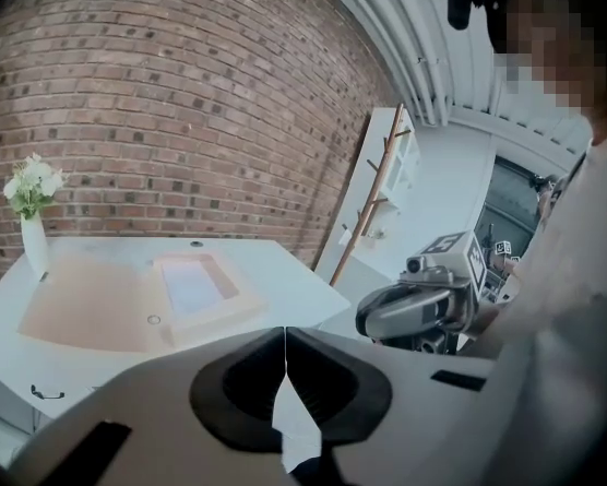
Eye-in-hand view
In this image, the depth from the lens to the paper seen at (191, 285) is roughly 41 cm.
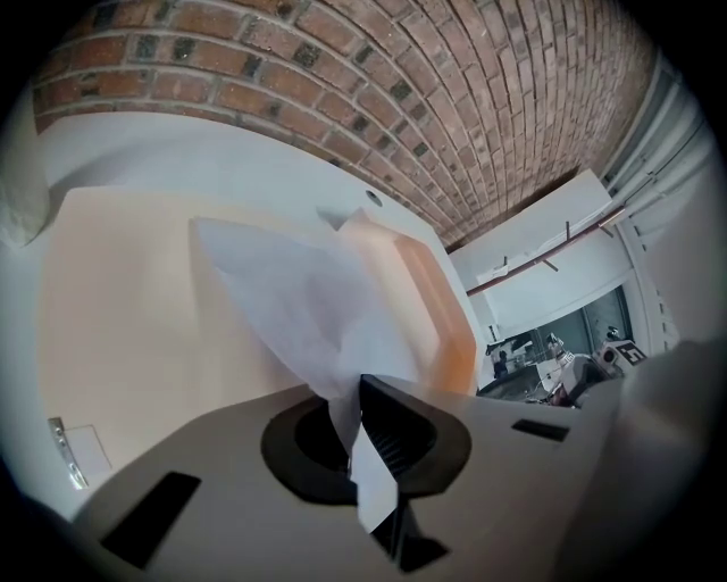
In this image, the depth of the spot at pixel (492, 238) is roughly 96 cm.
